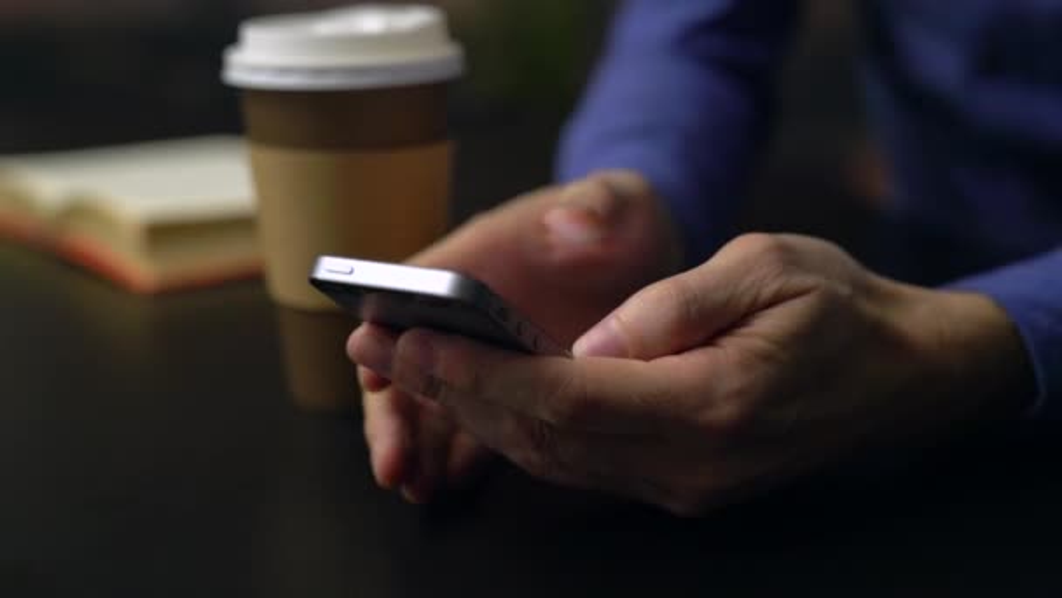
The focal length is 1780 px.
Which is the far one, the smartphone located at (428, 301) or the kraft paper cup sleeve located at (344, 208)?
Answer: the kraft paper cup sleeve
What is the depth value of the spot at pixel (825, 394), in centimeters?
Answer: Depth: 58 cm.
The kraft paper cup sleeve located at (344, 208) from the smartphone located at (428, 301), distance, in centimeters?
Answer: Around 18 cm.
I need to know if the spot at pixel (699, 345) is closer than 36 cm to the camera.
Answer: no
